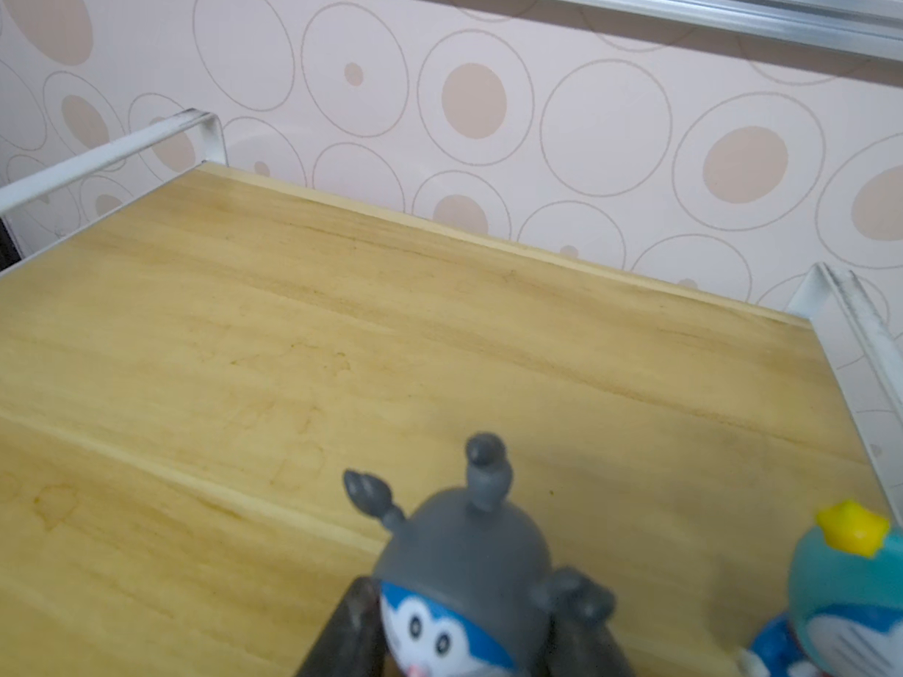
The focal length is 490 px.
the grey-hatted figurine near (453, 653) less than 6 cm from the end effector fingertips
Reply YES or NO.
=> YES.
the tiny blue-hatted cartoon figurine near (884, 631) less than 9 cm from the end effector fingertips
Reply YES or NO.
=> YES.
